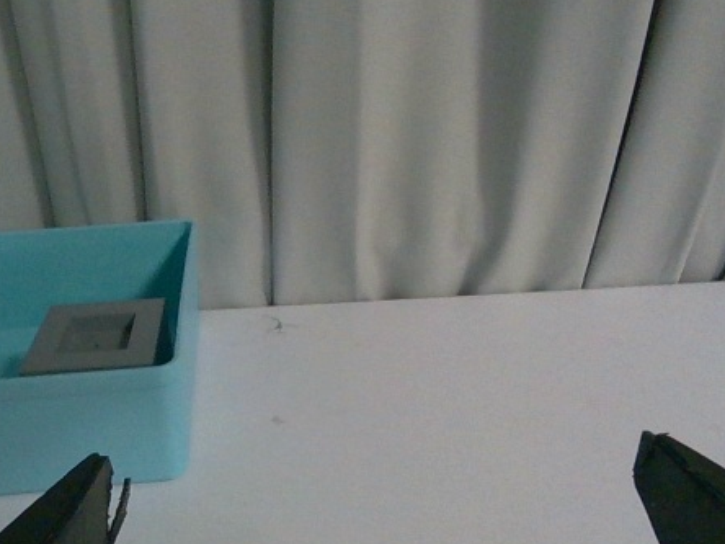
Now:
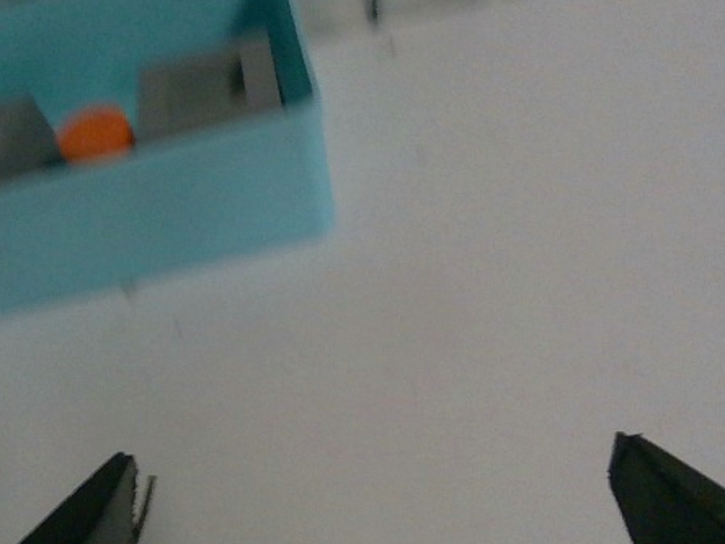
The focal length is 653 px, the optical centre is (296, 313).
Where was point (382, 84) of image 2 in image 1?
[263, 358]
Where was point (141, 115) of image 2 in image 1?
[33, 347]
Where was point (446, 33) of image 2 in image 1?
[326, 326]
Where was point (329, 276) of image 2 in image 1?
[170, 523]
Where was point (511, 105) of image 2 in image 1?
[367, 394]
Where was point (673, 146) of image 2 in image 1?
[492, 449]
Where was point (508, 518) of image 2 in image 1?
out of view
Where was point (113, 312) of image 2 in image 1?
out of view
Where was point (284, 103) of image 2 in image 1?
[161, 360]
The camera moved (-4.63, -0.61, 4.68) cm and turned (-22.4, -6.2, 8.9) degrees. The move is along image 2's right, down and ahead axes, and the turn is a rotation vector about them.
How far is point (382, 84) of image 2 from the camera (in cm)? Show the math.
Match in image 1: (263, 358)
Lens distortion: small
Corrected for the turn = (263, 358) rotated by (22.4, 6.2, -8.9) degrees = (321, 95)
Shift in x = 321 − 382 = -61 px
Pixels from centre = 321 − 296 = 25 px
Depth = (focal length × move right − pixels from centre × move ahead) ÷ shift = (653 × (-4.63) − 25 × 4.68) ÷ (-61) = (-3023.39 − 117) ÷ (-61) = -3140.39 ÷ (-61) = 51.5 cm
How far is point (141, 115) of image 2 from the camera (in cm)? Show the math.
Match in image 1: (33, 347)
Lens distortion: small
Corrected for the turn = (33, 347) rotated by (22.4, 6.2, -8.9) degrees = (91, 124)
Shift in x = 91 − 141 = -50 px
Pixels from centre = 91 − 296 = -205 px
Depth = (focal length × move right − pixels from centre × move ahead) ÷ shift = (653 × (-4.63) − (-205) × 4.68) ÷ (-50) = (-3023.39 − (-959.4)) ÷ (-50) = -2063.99 ÷ (-50) = 41.3 cm
